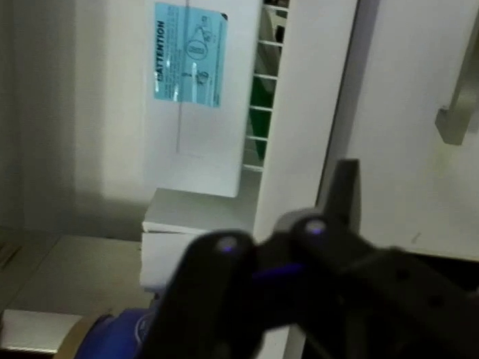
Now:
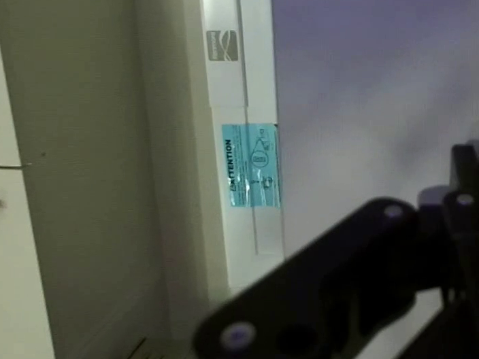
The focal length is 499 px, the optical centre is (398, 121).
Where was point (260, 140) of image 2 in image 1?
[201, 29]
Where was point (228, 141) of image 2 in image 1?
[161, 23]
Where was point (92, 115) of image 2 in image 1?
out of view
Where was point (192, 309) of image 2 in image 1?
[50, 199]
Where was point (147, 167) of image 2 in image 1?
[7, 32]
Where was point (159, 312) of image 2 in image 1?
[11, 199]
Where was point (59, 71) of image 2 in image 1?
out of view
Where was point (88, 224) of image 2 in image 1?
out of view
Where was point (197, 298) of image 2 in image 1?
[60, 188]
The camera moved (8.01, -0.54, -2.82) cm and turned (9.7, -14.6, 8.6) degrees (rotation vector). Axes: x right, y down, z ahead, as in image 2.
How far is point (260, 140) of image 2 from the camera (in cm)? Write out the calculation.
Match in image 1: (201, 29)
Lens distortion: small
With the camera's turn undone = (201, 29) rotated by (-9.7, 14.6, -8.6) degrees = (334, 137)
Parallax in x = 334 - 260 = 74 px
Pixels from centre = 334 - 398 = -64 px
Depth = (focal length * move right - pixels from centre * move ahead) / parallax = (499 * 8.01 - (-64) * (-2.82)) / 74 = (3996.99 - 180.48) / 74 = 3816.51 / 74 = 51.6 cm
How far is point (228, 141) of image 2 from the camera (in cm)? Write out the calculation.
Match in image 1: (161, 23)
Lens distortion: small
With the camera's turn undone = (161, 23) rotated by (-9.7, 14.6, -8.6) degrees = (300, 137)
Parallax in x = 300 - 228 = 72 px
Pixels from centre = 300 - 398 = -98 px
Depth = (focal length * move right - pixels from centre * move ahead) / parallax = (499 * 8.01 - (-98) * (-2.82)) / 72 = (3996.99 - 276.36) / 72 = 3720.63 / 72 = 51.7 cm
